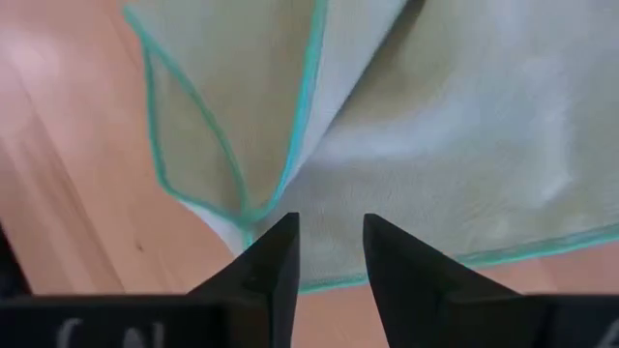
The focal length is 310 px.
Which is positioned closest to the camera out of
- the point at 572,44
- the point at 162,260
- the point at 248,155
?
the point at 572,44

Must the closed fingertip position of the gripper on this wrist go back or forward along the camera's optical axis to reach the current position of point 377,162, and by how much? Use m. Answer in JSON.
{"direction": "forward", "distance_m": 0.043}

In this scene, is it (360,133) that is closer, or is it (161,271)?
(360,133)

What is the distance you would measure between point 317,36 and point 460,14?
0.06 meters

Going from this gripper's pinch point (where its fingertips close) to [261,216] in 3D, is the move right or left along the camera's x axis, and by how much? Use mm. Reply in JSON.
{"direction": "left", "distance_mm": 36}

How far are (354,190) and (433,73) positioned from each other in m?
0.07

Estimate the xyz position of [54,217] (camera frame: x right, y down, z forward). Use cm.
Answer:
(-19.4, 3.3, 23.7)

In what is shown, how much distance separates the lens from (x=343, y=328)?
17.3cm

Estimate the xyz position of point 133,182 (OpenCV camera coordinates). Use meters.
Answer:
(-0.117, 0.006, 0.210)

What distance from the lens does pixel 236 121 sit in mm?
176

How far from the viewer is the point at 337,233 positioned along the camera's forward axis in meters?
0.16

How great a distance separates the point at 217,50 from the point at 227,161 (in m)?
0.06

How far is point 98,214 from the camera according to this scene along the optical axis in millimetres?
223

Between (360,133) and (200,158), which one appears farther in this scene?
(200,158)

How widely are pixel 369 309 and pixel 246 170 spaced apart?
101 millimetres

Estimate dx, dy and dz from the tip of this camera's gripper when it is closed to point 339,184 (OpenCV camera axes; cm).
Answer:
(0.5, -1.3, 4.9)

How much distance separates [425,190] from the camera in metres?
0.15

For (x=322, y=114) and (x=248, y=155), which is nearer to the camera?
(x=322, y=114)

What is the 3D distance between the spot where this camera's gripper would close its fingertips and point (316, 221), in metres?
0.05

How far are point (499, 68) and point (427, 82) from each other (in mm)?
31

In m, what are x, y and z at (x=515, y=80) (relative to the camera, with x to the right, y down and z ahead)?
(0.089, -0.040, 0.134)

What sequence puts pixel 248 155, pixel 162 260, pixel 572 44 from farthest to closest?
pixel 162 260, pixel 248 155, pixel 572 44

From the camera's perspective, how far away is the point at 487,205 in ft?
0.47

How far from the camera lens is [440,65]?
137 millimetres

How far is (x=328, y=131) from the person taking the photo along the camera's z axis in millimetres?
154

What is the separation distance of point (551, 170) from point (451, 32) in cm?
7.5

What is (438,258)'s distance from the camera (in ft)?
0.23
